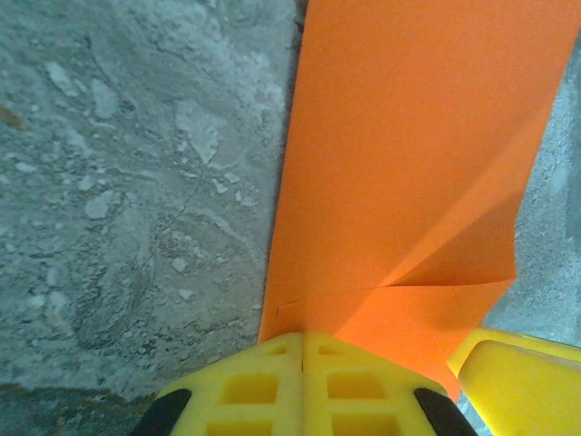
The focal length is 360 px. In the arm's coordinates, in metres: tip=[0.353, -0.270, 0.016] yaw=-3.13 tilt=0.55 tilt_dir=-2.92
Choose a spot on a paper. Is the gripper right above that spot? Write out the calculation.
Paper: pixel (408, 154)
Spot straight below the gripper: (298, 350)
Offset right in the picture ≈ 0.032 m
Offset up in the picture ≈ 0.049 m
Picture right, in the arm's axes = (cos(yaw), sin(yaw)) = (cos(-3.13), sin(-3.13)) = (-1.000, -0.012)
Picture up, in the arm's axes = (-sin(yaw), cos(yaw)) = (0.012, -1.000)
Move = offset right × picture right + offset up × picture up = 0.032 × (-1.000, -0.012) + 0.049 × (0.012, -1.000) = (-0.031, -0.049) m
New position = tip + move = (0.353, -0.270) + (-0.031, -0.049) = (0.322, -0.319) m
Distance to move = √((-0.031)² + (-0.049)²) = 0.058 m
Lined up (within 0.02 m)? 0.058 ≥ 0.02, so no
